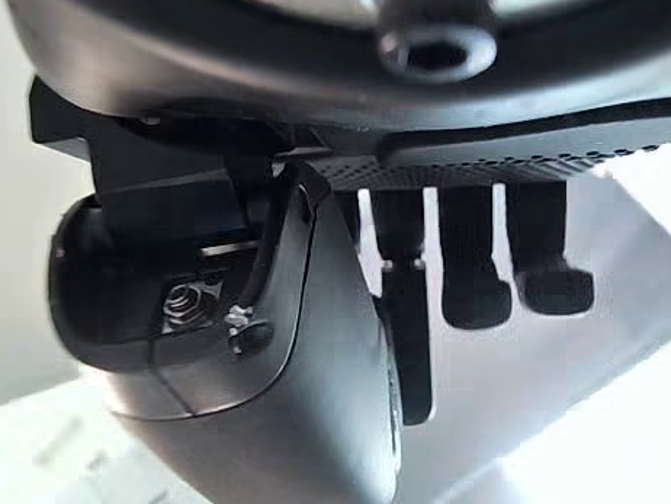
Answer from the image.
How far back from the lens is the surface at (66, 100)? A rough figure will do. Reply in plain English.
The surface at (66, 100) sits 3 inches from the camera.
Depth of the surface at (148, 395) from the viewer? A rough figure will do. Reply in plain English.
The depth of the surface at (148, 395) is 2 inches.
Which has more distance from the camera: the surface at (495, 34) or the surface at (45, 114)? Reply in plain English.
Given the surface at (45, 114) and the surface at (495, 34), the farther one from the lens is the surface at (45, 114).
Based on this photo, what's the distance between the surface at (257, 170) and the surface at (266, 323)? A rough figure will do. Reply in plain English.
The real-world distance between the surface at (257, 170) and the surface at (266, 323) is approximately 1 inch.
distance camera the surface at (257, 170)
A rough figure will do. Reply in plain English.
The z-distance from the camera to the surface at (257, 170) is 3 inches.
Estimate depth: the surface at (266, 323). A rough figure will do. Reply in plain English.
Along the camera's viewing axis, the surface at (266, 323) is 2 inches out.
